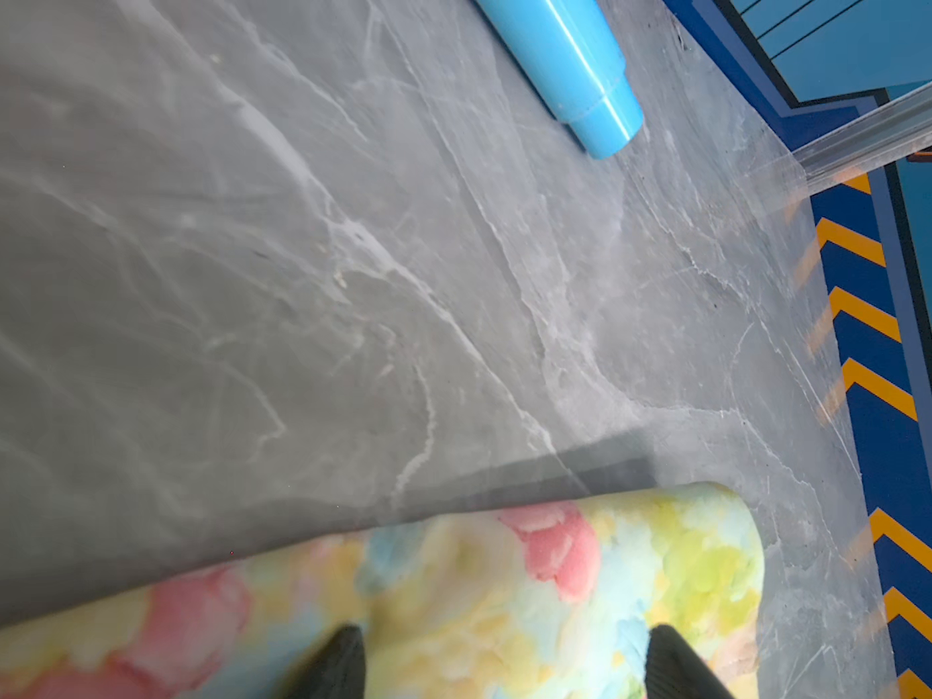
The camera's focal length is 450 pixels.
<question>Should the gripper move up or down in the image if it needs to get away from the light-blue tube near (563, 62)?</question>
<answer>down</answer>
<question>The location of the light-blue tube near (563, 62): how do I move the cloth near (451, 579) there, using the camera's left/right, up/down and forward/back? Roughly is fine.</question>
<answer>3 centimetres right, 15 centimetres up, 5 centimetres forward</answer>
